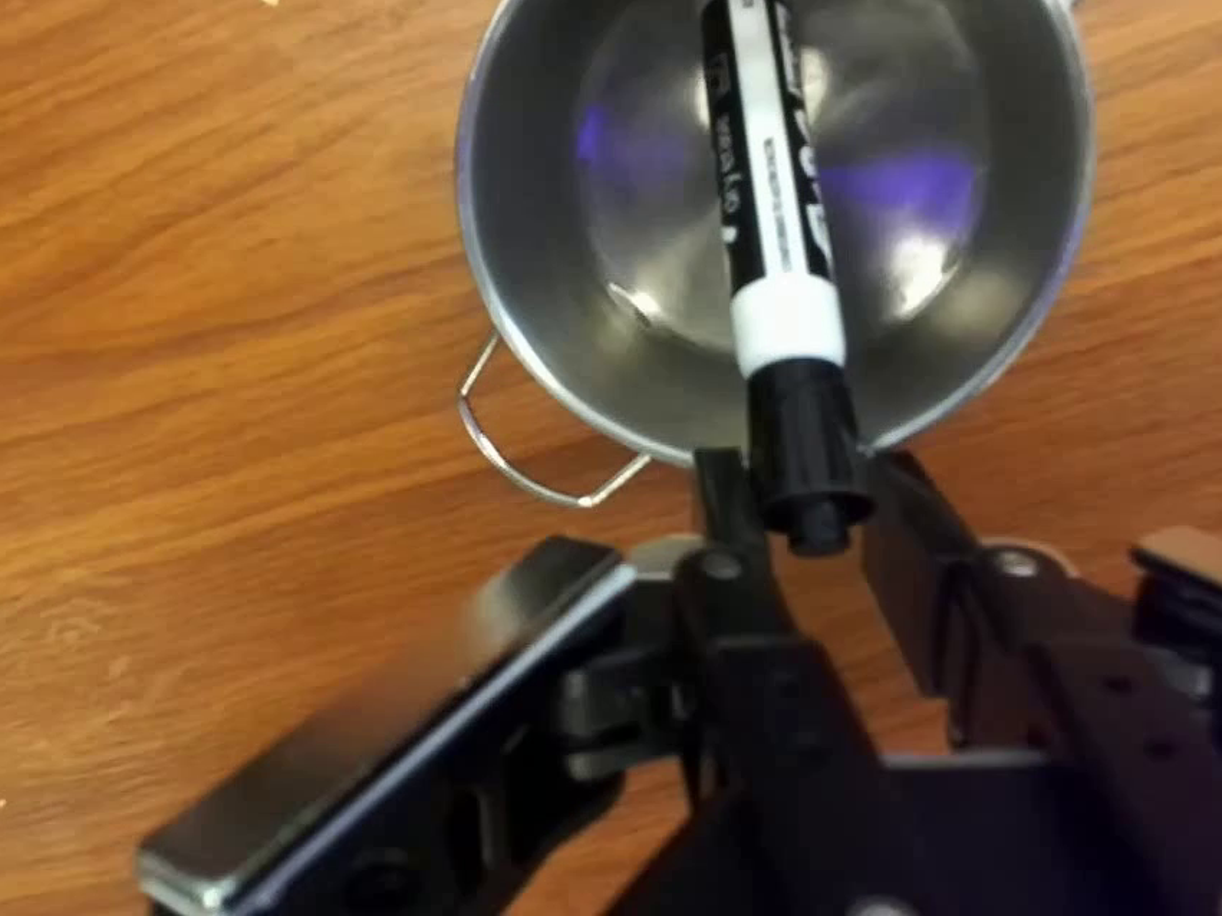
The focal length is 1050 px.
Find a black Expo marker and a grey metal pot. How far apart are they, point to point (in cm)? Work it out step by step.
Black Expo marker: at (774, 231), depth: about 16.5 cm
Grey metal pot: at (947, 92), depth: about 19.2 cm
Difference across the image: about 4.6 cm
Depth difference = 19.2 - 16.5 = 2.7 cm
Total distance = sqrt(difference across the image^2 + depth difference^2) = sqrt(4.6^2 + 2.7^2) = 5.3 cm
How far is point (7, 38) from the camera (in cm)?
24.7
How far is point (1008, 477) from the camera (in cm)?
23.6
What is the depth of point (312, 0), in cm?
23.4
